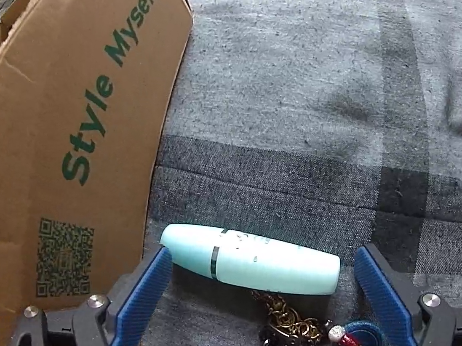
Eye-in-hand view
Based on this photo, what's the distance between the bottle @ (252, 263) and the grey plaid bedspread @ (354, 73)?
~13cm
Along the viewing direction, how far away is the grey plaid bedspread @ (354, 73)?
~15cm
